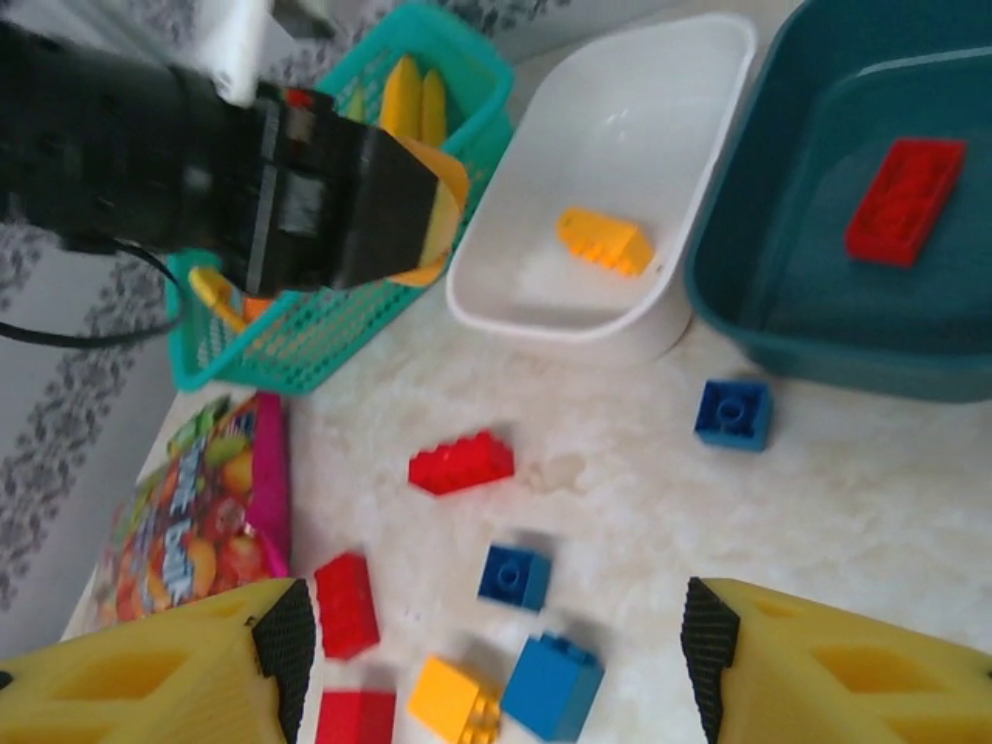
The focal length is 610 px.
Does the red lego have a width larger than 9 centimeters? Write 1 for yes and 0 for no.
0
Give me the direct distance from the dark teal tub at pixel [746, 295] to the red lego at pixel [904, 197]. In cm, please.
9.0
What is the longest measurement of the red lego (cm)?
7.0
